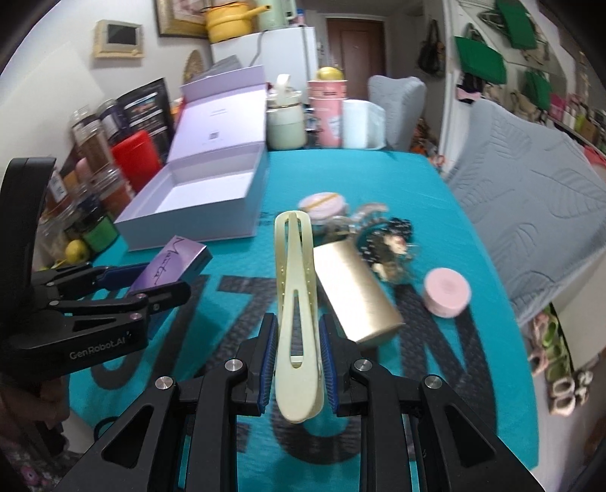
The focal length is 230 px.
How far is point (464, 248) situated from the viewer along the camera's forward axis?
0.800ft

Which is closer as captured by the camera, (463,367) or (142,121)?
(463,367)

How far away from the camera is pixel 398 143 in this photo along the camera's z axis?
1.893 ft

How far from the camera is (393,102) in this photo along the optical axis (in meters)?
0.634

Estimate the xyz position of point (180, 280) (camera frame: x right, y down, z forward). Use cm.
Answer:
(-9.0, 1.7, 16.2)

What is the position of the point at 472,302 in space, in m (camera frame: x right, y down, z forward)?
(0.182, 0.047, 0.191)

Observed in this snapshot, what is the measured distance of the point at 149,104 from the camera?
39.2cm

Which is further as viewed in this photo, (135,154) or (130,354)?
(135,154)

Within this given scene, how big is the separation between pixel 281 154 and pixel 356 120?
184mm

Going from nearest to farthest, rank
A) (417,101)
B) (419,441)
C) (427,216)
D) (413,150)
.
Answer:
(419,441) < (427,216) < (417,101) < (413,150)

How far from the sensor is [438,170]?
168.8 centimetres

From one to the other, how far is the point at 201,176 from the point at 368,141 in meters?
0.383

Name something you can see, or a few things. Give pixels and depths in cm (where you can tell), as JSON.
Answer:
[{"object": "gold box", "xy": [352, 295], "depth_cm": 17.8}, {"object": "pale yellow hair clip", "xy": [297, 303], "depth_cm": 11.9}, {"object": "pale green pot", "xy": [286, 121], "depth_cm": 46.8}, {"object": "grey chair", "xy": [530, 197]}, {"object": "pink round compact", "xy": [447, 291], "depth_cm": 18.5}]

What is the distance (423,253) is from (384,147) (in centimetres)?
32.0

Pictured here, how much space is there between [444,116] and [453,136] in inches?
7.59

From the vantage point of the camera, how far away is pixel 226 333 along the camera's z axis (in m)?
0.204

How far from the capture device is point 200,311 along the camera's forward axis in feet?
0.730

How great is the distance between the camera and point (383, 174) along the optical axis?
385 millimetres
